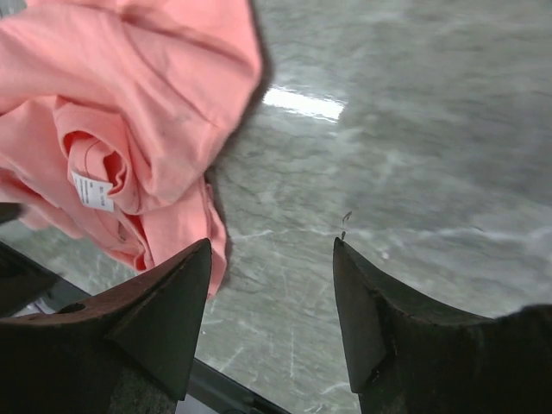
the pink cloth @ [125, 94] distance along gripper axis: 0.101m.
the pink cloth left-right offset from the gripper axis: 0.091m to the left.
